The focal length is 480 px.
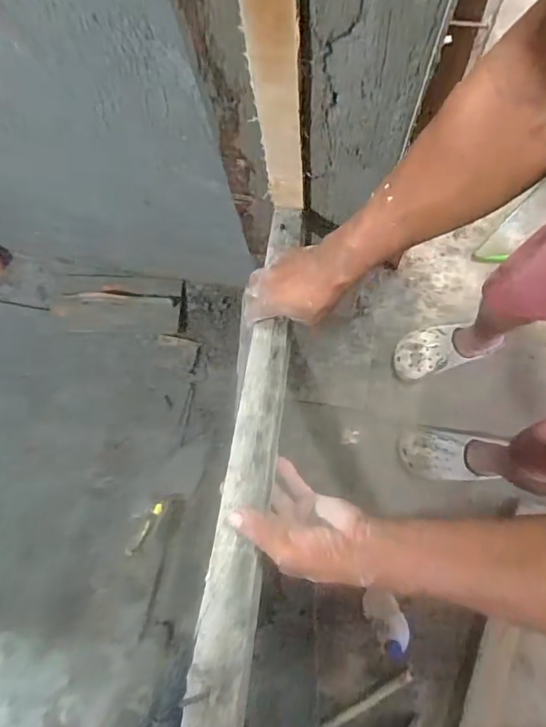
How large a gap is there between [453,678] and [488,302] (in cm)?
94.3

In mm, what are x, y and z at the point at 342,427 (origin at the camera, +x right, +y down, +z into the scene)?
(180, 163, 1232)

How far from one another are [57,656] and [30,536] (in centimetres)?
30.1

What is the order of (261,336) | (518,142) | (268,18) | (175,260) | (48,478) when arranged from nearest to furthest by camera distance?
(518,142), (268,18), (261,336), (175,260), (48,478)

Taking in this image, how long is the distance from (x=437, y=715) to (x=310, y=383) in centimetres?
86.7

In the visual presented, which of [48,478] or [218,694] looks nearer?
[218,694]

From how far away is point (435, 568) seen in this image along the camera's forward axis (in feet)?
1.294

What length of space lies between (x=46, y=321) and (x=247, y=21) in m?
1.057

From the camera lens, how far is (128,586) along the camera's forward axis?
122.3cm

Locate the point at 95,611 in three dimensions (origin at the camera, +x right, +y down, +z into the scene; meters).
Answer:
(-0.433, 0.612, 1.229)

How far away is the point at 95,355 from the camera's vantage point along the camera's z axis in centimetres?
126.7

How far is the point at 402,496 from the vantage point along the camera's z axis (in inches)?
46.46

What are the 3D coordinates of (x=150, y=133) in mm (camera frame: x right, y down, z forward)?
(-169, -320, 671)

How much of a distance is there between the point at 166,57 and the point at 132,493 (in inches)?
38.91

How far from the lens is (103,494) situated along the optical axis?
1.230 metres

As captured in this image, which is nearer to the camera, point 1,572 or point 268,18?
point 268,18

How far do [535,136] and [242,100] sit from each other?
12.13 inches

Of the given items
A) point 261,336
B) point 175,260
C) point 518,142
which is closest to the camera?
point 518,142

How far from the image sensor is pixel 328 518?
447 mm

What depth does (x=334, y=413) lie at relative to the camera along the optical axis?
1237mm

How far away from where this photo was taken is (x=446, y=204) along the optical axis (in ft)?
1.177

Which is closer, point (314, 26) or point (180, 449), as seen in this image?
point (314, 26)

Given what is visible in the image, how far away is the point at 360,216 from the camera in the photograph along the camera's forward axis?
0.421 metres
